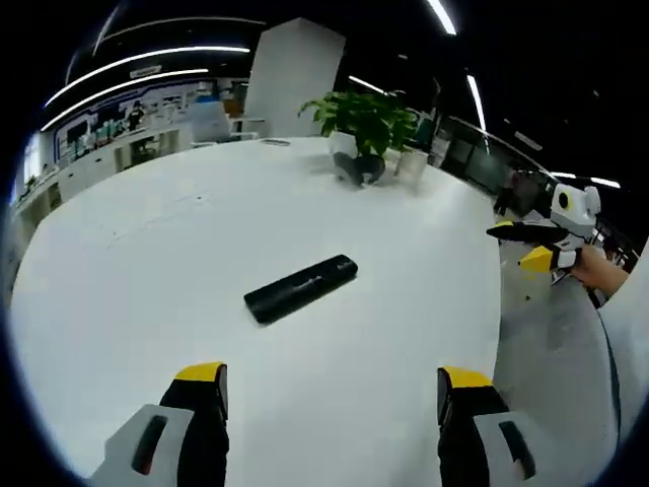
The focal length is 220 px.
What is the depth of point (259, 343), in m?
0.193
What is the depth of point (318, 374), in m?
0.182
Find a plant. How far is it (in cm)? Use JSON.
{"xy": [377, 119], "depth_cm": 51.5}
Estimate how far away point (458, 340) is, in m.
0.239
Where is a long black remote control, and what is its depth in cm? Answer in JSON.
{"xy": [276, 299], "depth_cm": 22.3}
